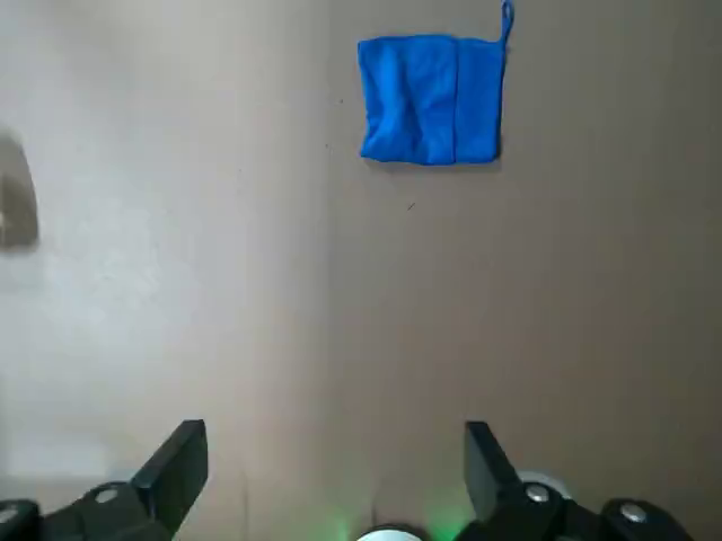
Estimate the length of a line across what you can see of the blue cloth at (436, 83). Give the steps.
Actual span ≈ 16.7 cm
Opposite edges: (363, 86), (501, 81)
Span in the image = √((501 − 363)² + (86 − 81)²) = 138 px
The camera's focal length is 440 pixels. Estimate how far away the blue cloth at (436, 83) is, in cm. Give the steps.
Distance from the camera = focal length × actual span / span in the image = 440 × 16.7 / 138 = 53.2 cm
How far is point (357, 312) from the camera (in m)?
0.606
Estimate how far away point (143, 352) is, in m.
0.628
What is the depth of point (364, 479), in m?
0.672
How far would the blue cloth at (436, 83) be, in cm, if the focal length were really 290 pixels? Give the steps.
Distance from the camera = focal length × actual span / span in the image = 290 × 16.7 / 138 = 35.1 cm
